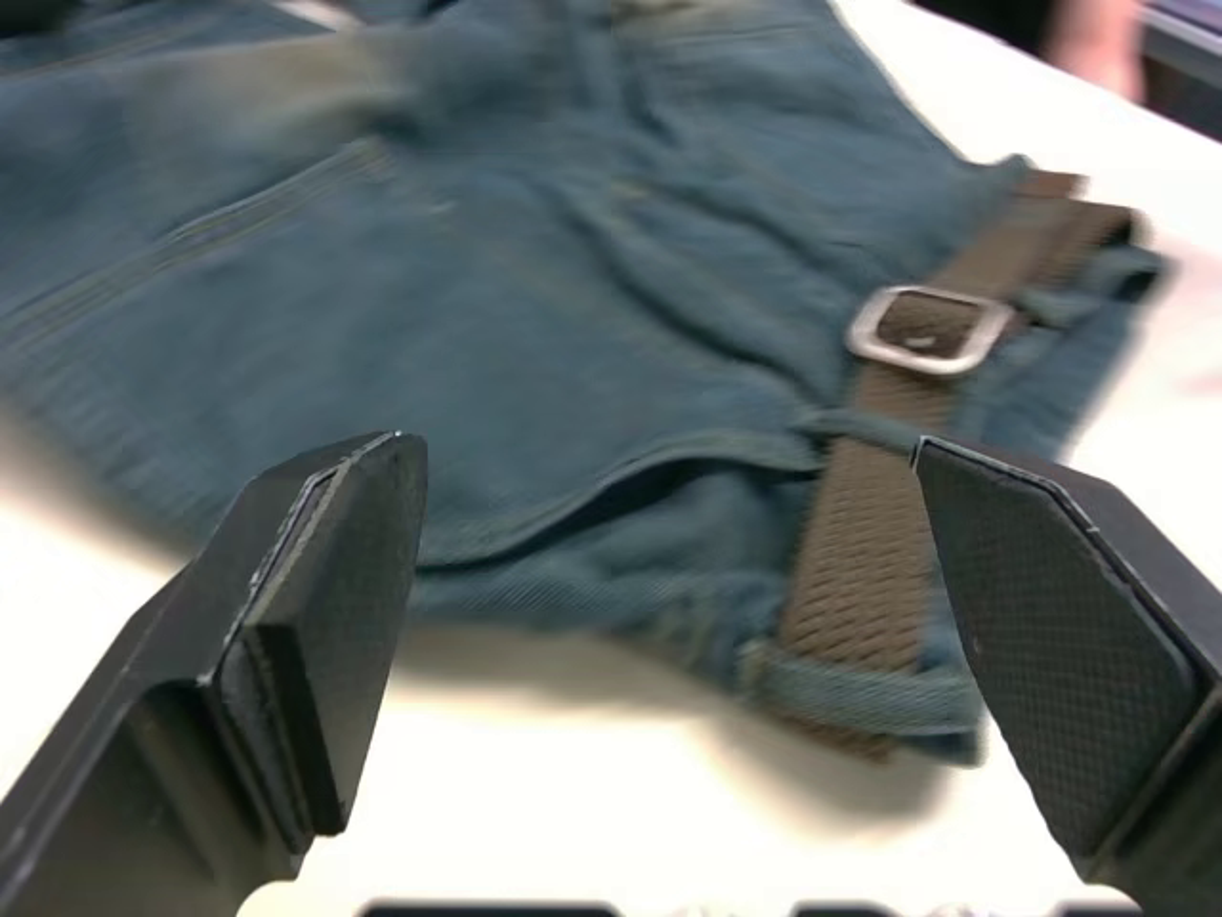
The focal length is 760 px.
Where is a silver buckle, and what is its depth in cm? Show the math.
Position in the image: (995, 316)
Edge pixels: (858, 316), (993, 343)
Size in pixels = √((993 − 858)² + (343 − 316)²) = 138 px
Physical size ≈ 3.8 cm
Depth = focal length × physical size / size in pixels = 760 × 3.8 / 138 = 20.9 cm
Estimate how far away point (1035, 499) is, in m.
0.075
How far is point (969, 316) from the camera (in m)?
0.219
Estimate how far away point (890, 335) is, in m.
0.217
